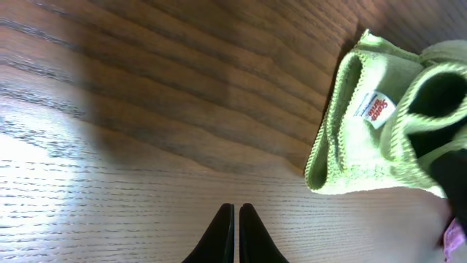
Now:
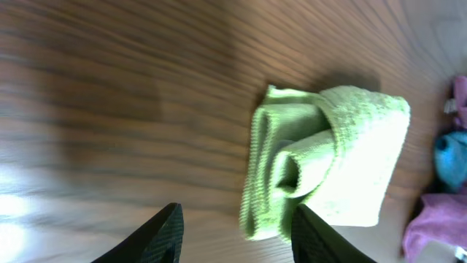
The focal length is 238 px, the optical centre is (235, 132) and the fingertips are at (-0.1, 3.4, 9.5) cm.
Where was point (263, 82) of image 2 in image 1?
[355, 26]
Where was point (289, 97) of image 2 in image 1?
[380, 47]
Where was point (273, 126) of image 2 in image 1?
[364, 72]
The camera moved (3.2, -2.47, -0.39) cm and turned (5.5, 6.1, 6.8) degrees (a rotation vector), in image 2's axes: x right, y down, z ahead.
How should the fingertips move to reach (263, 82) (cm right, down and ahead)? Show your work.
In image 1: (355, 26)
Lens distortion: small
Without the rotation = (355, 26) rotated by (-5.5, -6.1, -6.8) degrees = (310, 45)
Shift in x = 310 − 263 = 47 px
Pixels from centre = 310 − 235 = 75 px
Depth = (focal length × move right − pixels from centre × move ahead) ÷ shift = (238 × 3.2 − 75 × (-0.39)) ÷ 47 = (761.6 − (-29.25)) ÷ 47 = 790.85 ÷ 47 = 16.8 cm
Right of the camera = (x − centre x) × depth ÷ focal length = (263 − 235) × 16.8 ÷ 238 = 2.0 cm
Down from the camera = (y − centre y) × depth ÷ focal length = (82 − 132) × 16.8 ÷ 238 = -3.5 cm
From the fingertips = (right, down, depth) − fingertips = (2.0, -3.5, 16.8) − (-0.1, 3.4, 9.5) = (2.1, -6.9, 7.3) cm
Between the fingers? no
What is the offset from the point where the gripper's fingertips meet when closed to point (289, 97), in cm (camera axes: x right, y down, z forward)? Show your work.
In image 1: (380, 47)
Lens distortion: small
Without the rotation = (380, 47) rotated by (-5.5, -6.1, -6.8) degrees = (335, 62)
Shift in x = 335 − 289 = 46 px
Pixels from centre = 335 − 235 = 100 px
Depth = (focal length × move right − pixels from centre × move ahead) ÷ shift = (238 × 3.2 − 100 × (-0.39)) ÷ 46 = (761.6 − (-39)) ÷ 46 = 800.6 ÷ 46 = 17.4 cm
Right of the camera = (x − centre x) × depth ÷ focal length = (289 − 235) × 17.4 ÷ 238 = 3.9 cm
Down from the camera = (y − centre y) × depth ÷ focal length = (97 − 132) × 17.4 ÷ 238 = -2.6 cm
From the fingertips = (right, down, depth) − fingertips = (3.9, -2.6, 17.4) − (-0.1, 3.4, 9.5) = (4.0, -6.0, 7.9) cm
Between the fingers? no
